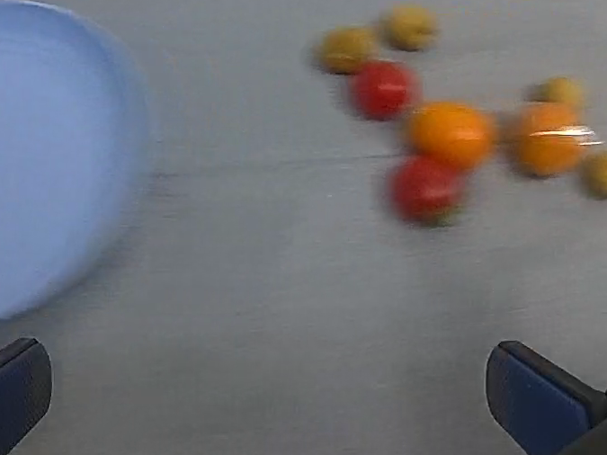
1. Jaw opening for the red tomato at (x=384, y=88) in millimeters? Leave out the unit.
34
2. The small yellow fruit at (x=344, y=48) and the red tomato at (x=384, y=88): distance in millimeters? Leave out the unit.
35
